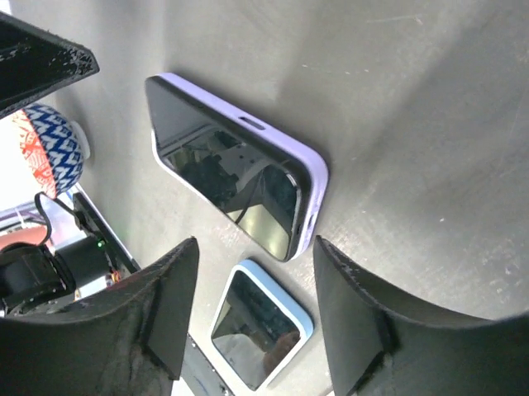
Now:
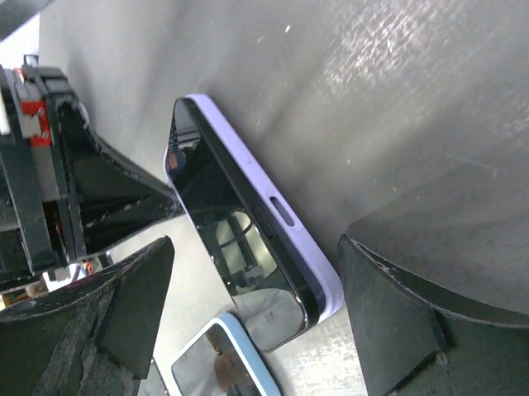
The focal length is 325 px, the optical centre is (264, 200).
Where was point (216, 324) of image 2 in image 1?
[238, 271]
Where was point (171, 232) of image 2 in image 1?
[179, 207]
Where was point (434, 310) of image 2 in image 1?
on the gripper
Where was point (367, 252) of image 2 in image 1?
on the gripper
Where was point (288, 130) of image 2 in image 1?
[248, 62]
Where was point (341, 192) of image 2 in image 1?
[304, 97]
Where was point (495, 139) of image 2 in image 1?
out of view
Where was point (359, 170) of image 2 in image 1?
[313, 70]
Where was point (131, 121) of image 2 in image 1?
[120, 118]
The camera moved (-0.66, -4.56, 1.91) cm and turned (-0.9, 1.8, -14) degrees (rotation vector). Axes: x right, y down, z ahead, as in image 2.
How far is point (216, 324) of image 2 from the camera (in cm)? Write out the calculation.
Same point in image 1: (238, 271)
Lens distortion: small
Without the rotation = (238, 271) rotated by (0.9, -1.8, 14) degrees = (212, 256)
Shift in y = 256 - 324 = -68 px
Pixels from centre = 256 - 200 = 56 px
Depth = (focal length * move down - pixels from centre * move ahead) / shift = (325 * (-4.56) - 56 * 1.91) / (-68) = (-1482 - 106.96) / (-68) = -1588.96 / (-68) = 23.4 cm
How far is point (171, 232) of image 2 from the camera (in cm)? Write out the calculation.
Same point in image 1: (179, 207)
Lens distortion: small
Without the rotation = (179, 207) rotated by (0.9, -1.8, 14) degrees = (170, 180)
Shift in y = 180 - 232 = -52 px
Pixels from centre = 180 - 200 = -20 px
Depth = (focal length * move down - pixels from centre * move ahead) / shift = (325 * (-4.56) - (-20) * 1.91) / (-52) = (-1482 - (-38.2)) / (-52) = -1443.8 / (-52) = 27.8 cm
